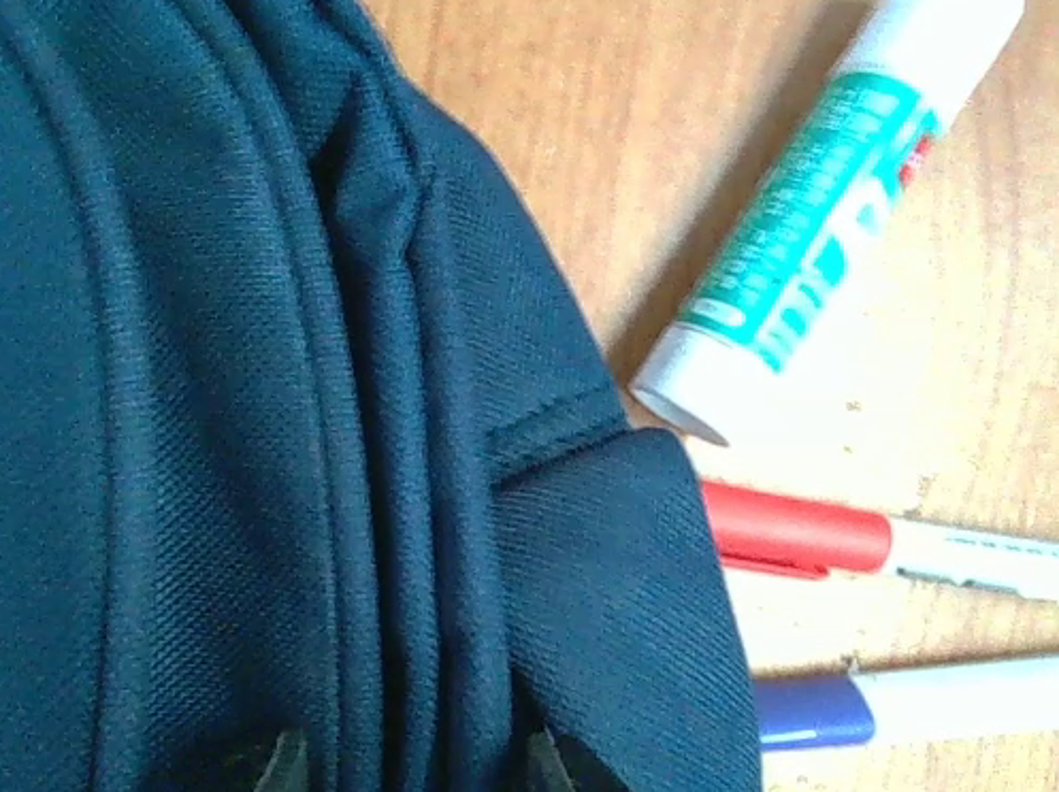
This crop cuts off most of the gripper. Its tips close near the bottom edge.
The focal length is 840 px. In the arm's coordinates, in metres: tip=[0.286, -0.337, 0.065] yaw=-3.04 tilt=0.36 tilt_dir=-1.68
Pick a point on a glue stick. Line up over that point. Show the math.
Glue stick: at (930, 41)
Going straight down, the gripper lands at: (420, 783)
Gap right in the picture ≈ 0.084 m
Gap up in the picture ≈ 0.101 m
Picture right, in the arm's axes = (cos(yaw), sin(yaw)) = (cos(-3.04), sin(-3.04)) = (-0.995, -0.101)
Picture up, in the arm's axes = (-sin(yaw), cos(yaw)) = (0.101, -0.995)
Move = gap right * picture right + gap up * picture up = 0.084 * (-0.995, -0.101) + 0.101 * (0.101, -0.995) = (-0.073, -0.109) m
New position = tip + move = (0.286, -0.337) + (-0.073, -0.109) = (0.213, -0.446) m
Distance to move = sqrt((-0.073)^2 + (-0.109)^2) = 0.131 m
Lined up before the move (within 0.02 m)? 0.131 >= 0.02, so no
